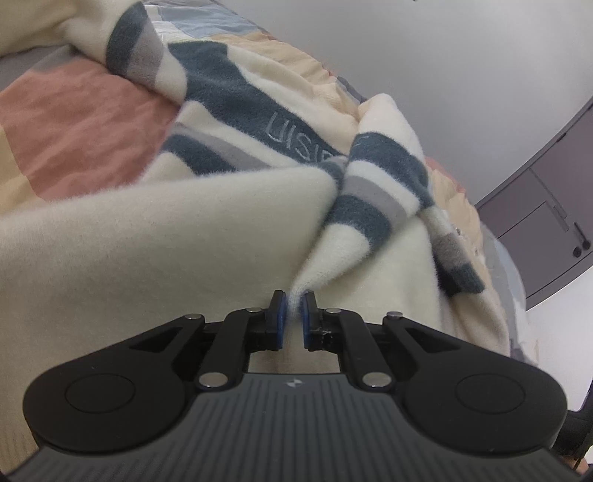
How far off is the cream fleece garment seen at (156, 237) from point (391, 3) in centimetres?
The vector from point (391, 3) to the cream fleece garment seen at (156, 237) has a length of 166.9 centimetres.
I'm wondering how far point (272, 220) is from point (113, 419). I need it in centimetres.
Point (272, 220) lies at a distance from point (113, 419) of about 13.5 centimetres.
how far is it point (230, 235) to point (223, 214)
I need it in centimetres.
As the crow flies, point (230, 235) to point (223, 214) is 1.2 centimetres.
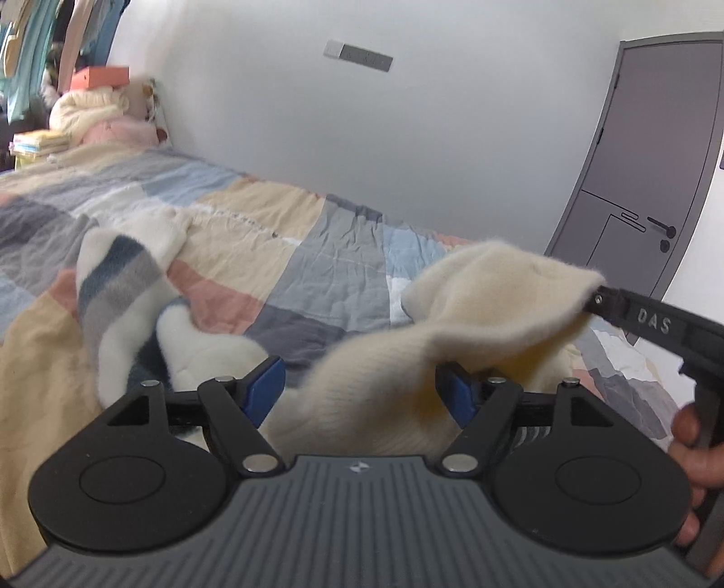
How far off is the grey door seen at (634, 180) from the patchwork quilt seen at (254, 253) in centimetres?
The vector from the patchwork quilt seen at (254, 253) to the grey door seen at (634, 180) has a length of 170.4 centimetres.
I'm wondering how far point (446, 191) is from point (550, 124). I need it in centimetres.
Point (446, 191) lies at a distance from point (550, 124) of about 75.0 centimetres.
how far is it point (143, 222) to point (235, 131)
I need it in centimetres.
As the crow flies, point (143, 222) to point (235, 131) is 145.0 centimetres.
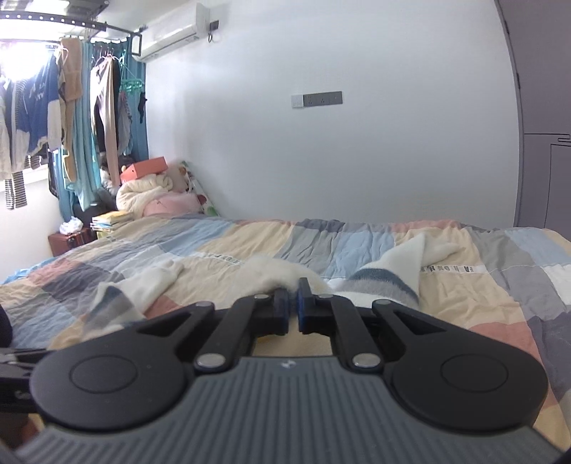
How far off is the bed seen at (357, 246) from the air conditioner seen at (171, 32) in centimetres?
The vector from the air conditioner seen at (171, 32) to the bed seen at (357, 246) has a length of 218.1 centimetres.
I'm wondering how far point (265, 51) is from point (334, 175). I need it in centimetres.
Point (265, 51) lies at a distance from point (334, 175) of about 103.7 centimetres.
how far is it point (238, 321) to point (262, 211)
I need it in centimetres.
As the crow flies, point (238, 321) to point (262, 211) is 193.1 centimetres.
